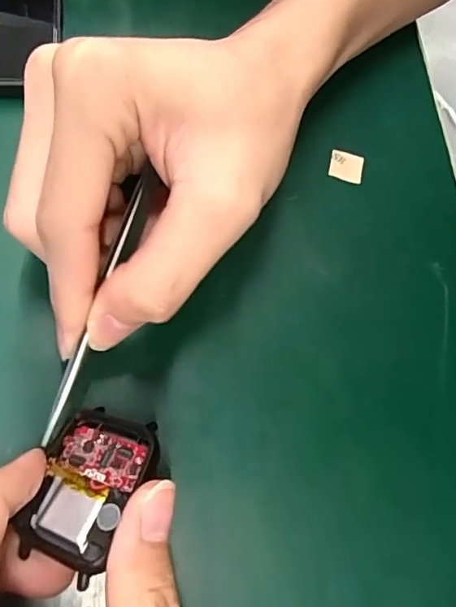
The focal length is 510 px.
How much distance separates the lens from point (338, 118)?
0.831ft

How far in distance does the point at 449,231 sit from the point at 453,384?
0.222 feet

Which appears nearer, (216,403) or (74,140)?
(74,140)

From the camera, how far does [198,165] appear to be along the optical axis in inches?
6.05

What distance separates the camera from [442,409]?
0.706 ft

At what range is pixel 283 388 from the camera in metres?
0.210

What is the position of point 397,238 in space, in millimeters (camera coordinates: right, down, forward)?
(73, -32, 235)

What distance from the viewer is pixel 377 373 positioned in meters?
0.216

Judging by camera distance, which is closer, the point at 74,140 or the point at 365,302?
the point at 74,140

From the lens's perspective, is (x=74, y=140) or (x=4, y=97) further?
(x=4, y=97)

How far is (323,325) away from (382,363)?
0.026 metres

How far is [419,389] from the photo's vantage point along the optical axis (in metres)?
0.216

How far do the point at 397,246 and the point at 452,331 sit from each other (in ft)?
0.132

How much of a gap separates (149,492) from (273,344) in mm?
80

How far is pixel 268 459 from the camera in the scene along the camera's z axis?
20.1 cm

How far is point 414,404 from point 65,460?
131mm

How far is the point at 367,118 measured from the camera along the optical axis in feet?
0.840

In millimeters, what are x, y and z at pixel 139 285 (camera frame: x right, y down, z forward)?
(-27, -7, 151)

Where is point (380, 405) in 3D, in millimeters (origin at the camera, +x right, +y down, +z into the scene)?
(56, 36, 212)

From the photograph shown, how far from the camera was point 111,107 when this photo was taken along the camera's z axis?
0.138 meters

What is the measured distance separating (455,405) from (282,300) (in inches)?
2.93
